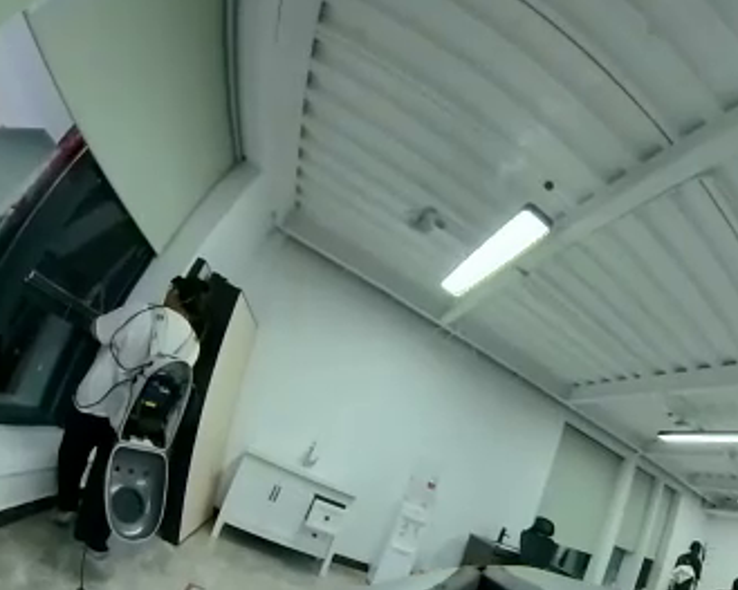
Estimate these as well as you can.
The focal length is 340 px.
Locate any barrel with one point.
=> No barrel in view, so I can't say.
